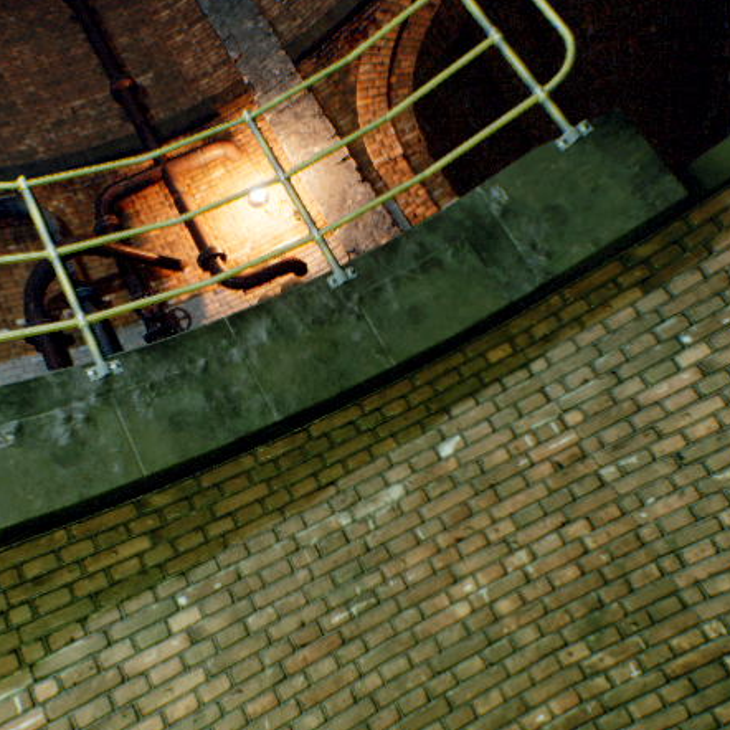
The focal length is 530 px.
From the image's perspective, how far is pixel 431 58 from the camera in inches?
306

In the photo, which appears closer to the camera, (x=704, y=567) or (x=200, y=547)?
(x=200, y=547)

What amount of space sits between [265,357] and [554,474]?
1.78 meters

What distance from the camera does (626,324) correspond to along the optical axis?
3.27 m

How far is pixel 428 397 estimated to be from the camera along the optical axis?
330cm

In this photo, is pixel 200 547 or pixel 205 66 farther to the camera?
pixel 205 66

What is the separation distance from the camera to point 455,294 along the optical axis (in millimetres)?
3135

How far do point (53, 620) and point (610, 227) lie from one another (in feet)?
11.3

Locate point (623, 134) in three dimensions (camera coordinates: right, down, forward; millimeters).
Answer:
(1318, -1171, 3111)

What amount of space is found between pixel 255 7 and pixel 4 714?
8.88 metres

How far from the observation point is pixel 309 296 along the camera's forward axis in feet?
10.2

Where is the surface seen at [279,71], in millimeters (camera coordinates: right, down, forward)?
(-1223, -3962, 7671)

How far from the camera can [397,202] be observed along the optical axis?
277 inches

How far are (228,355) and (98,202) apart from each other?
5.14 meters

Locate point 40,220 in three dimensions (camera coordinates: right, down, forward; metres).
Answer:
(-1.83, -0.80, 2.87)

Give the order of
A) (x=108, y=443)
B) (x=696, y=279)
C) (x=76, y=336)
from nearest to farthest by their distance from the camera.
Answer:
(x=108, y=443) < (x=696, y=279) < (x=76, y=336)

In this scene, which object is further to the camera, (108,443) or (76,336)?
(76,336)

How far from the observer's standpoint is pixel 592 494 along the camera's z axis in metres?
3.09

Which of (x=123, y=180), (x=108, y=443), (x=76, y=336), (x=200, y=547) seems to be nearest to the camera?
(x=108, y=443)

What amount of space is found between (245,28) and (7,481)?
25.5 feet

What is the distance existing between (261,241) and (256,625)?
5.54 meters

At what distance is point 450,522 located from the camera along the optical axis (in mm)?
3056

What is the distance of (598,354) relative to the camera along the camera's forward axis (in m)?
3.26
